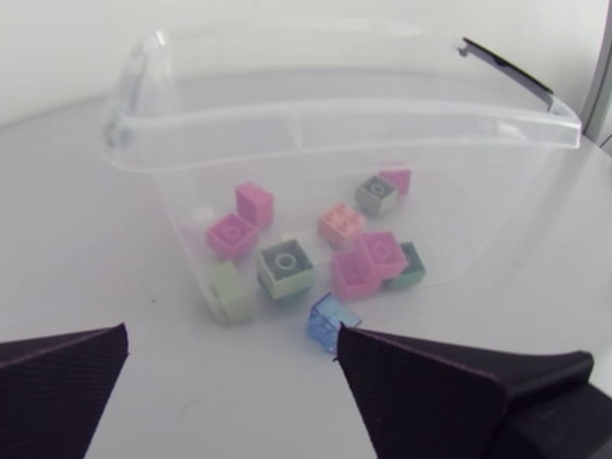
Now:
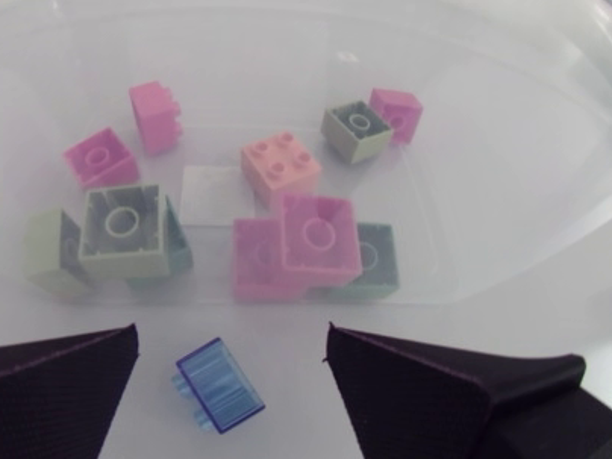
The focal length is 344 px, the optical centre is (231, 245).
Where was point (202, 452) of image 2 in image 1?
[342, 383]
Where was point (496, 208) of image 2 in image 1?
[474, 222]
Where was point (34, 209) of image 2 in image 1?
[185, 269]
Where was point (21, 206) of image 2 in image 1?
[174, 268]
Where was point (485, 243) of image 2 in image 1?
[470, 244]
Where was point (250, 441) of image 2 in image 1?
hidden
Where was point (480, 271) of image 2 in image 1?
[471, 260]
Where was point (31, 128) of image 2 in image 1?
[155, 217]
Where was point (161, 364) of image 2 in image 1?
[305, 339]
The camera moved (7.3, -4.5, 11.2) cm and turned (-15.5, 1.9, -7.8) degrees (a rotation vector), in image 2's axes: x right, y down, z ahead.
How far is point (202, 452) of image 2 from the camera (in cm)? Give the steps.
Same point in image 1: (342, 383)
Lens distortion: too large to triangulate
Depth by eye: about 12.8 cm
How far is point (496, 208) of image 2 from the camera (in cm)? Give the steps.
Same point in image 1: (474, 222)
Lens distortion: too large to triangulate
Depth by eye: about 19.0 cm
